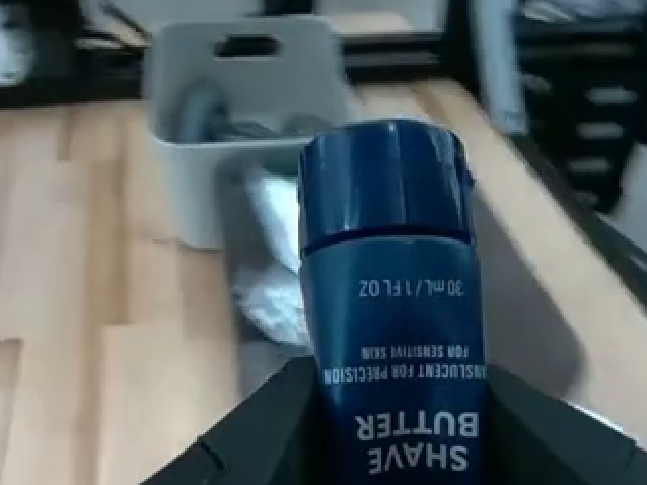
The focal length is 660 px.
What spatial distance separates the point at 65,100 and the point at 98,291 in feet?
0.827

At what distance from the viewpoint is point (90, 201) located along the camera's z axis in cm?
46.6

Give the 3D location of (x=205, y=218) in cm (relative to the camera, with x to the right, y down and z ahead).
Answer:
(-7.1, -1.4, 40.3)

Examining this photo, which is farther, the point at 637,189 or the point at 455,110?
the point at 637,189

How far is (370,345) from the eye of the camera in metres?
0.089

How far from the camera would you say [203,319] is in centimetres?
37.9

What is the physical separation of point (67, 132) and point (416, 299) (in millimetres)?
512

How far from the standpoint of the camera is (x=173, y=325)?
37.5 cm

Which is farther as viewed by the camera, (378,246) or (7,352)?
(7,352)

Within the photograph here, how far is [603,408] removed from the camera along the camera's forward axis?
33.7 cm

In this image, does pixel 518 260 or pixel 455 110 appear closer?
pixel 518 260

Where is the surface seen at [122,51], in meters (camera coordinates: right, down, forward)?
(-0.182, -0.173, 0.608)

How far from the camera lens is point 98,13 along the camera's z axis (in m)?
0.585

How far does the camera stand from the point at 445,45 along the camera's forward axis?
0.625m

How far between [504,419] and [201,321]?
0.308 metres

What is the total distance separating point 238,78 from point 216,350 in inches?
10.17

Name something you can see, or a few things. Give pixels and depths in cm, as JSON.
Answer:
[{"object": "dark blue tube", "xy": [380, 289], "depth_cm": 9.1}]

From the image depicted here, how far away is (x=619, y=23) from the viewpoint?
27.96 inches
